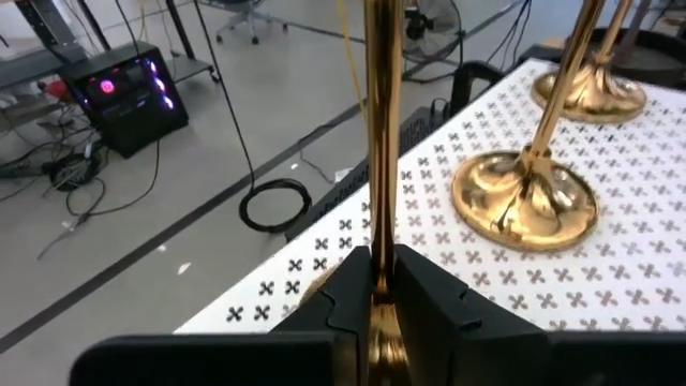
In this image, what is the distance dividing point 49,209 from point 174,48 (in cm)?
172.7

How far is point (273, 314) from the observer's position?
5.44 inches

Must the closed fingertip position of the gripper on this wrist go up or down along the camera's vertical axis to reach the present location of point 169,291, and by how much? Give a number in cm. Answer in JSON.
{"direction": "down", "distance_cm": 33.8}

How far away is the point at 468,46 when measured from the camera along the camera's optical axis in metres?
2.703

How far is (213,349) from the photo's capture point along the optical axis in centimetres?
3.5

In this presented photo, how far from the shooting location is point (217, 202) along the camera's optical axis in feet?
5.409

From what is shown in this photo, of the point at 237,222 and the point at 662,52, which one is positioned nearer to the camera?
the point at 662,52

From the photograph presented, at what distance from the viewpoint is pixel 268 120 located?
7.160 ft

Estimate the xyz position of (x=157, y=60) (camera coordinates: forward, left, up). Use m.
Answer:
(1.973, 1.083, 0.780)

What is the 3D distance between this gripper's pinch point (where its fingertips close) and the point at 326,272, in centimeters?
4.7

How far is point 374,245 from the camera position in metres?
0.091

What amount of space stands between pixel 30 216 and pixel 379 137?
224.4cm

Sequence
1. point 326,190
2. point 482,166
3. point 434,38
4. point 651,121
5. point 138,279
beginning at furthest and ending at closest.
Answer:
point 434,38 → point 326,190 → point 138,279 → point 651,121 → point 482,166

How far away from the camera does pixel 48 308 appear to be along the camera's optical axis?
1294mm

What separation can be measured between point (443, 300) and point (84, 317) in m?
1.589

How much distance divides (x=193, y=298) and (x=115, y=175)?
3.400 ft

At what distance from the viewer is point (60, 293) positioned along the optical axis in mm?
1337

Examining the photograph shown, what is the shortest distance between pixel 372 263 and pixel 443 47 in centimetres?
250.0

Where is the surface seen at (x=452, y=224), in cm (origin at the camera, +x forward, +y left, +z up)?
(16.6, -5.1, -1.3)

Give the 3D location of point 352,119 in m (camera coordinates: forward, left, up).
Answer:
(2.094, -0.037, 0.464)

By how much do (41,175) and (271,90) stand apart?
144.0 centimetres

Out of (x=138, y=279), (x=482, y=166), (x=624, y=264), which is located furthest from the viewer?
(x=138, y=279)

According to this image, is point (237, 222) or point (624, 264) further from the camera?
point (237, 222)

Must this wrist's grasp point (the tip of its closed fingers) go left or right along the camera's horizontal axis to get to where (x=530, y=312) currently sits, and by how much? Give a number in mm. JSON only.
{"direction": "right", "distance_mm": 60}

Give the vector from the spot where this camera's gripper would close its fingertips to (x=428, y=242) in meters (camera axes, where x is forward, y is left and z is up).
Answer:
(0.049, -0.027, -0.002)

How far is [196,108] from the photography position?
2340 millimetres

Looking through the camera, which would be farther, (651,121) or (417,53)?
(417,53)
